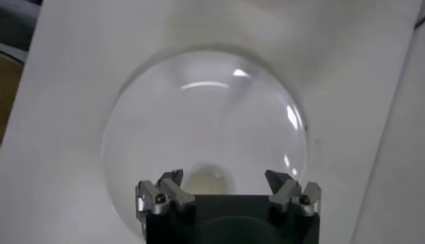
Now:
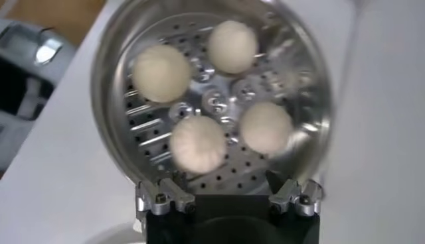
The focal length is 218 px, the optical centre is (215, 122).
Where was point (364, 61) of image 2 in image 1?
out of view
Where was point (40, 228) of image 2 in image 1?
[98, 44]
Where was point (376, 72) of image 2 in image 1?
out of view
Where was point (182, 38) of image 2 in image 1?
out of view
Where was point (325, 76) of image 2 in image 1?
out of view
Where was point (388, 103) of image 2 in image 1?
out of view
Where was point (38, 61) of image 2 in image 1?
out of view
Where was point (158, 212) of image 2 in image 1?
on the gripper
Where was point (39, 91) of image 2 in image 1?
out of view
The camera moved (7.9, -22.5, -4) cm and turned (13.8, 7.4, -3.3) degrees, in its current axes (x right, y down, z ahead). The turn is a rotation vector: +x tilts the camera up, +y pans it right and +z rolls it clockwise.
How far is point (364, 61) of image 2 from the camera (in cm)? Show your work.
Same point in image 1: out of view, so can't triangulate
Depth: about 55.9 cm
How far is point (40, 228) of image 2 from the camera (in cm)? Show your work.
Same point in image 1: (98, 44)
Lens distortion: small
Corrected for the turn = (98, 44) rotated by (-13.8, -7.4, 3.3) degrees = (71, 88)
Shift in y = 88 - 228 = -140 px
Pixels from centre = 88 - 122 = -34 px
Depth = (focal length * move down - pixels from centre * move ahead) / shift = (218 * (-22.5) - (-34) * (-4)) / (-140) = (-4905 - 136) / (-140) = -5041 / (-140) = 36.0 cm
